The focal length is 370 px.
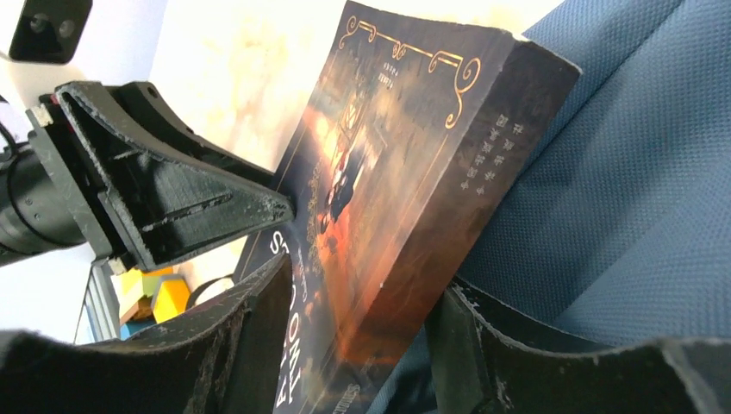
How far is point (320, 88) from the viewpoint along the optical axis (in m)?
0.205

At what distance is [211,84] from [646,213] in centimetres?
37.1

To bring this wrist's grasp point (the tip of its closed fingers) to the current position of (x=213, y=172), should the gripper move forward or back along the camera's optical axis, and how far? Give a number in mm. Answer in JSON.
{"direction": "forward", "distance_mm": 42}

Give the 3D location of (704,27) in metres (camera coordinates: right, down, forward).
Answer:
(0.102, -0.055, 0.111)

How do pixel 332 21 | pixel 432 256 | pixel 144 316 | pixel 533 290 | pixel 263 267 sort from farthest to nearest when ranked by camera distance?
pixel 144 316
pixel 332 21
pixel 533 290
pixel 263 267
pixel 432 256

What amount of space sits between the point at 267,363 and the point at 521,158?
8.8 cm

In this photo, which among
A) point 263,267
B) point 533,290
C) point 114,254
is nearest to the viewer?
point 263,267

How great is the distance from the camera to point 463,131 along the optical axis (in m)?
0.084

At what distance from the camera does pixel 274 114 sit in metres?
0.288

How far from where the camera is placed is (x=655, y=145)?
12.0cm

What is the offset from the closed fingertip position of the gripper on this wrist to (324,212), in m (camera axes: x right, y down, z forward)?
(-0.013, -0.019, 0.003)

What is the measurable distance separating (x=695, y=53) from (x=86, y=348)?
6.41 inches

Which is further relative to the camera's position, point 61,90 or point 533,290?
point 61,90

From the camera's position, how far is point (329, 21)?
251 millimetres

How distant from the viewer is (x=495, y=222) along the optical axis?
0.154 meters

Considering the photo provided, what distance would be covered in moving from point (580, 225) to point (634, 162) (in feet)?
0.089

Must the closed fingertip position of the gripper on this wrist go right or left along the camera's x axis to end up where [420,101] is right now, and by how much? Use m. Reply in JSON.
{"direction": "right", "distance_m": 0.019}

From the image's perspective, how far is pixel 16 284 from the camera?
57.0cm

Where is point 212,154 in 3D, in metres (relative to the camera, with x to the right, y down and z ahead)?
(-0.094, -0.033, 0.227)

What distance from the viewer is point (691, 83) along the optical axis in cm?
11.4

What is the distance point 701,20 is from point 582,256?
8.1cm

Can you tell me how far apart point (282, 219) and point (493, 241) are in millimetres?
107

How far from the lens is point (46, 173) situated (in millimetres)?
194

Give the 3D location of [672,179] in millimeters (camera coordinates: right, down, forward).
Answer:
(98, -9, 117)

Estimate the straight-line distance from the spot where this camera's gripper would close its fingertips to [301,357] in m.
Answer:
0.041

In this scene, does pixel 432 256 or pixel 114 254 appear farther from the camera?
pixel 114 254

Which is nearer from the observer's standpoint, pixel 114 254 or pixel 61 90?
pixel 61 90
